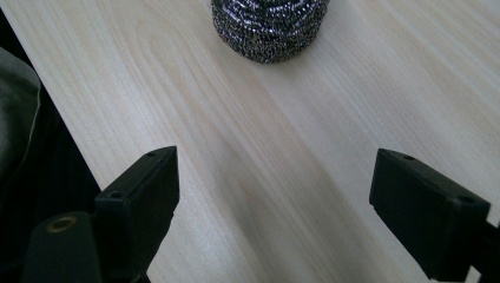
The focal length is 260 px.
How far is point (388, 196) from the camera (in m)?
0.084
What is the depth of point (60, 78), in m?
0.152
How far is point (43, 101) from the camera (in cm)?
25.1
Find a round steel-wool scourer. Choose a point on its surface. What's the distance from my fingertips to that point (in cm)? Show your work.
Where the fingertips would meet: pixel (269, 156), depth ≈ 11.2 cm
Round steel-wool scourer: pixel (268, 28), depth ≈ 11.0 cm
Forward = object depth - fingertip depth = 11.0 - 11.2 = -0.2 cm
Right of the fingertips ≈ -0.1 cm
Down from the fingertips ≈ -5.5 cm
Total distance = √(forward² + right² + down²) = √((-0.2)² + (-0.1)² + (-5.5)²) = 5.5 cm
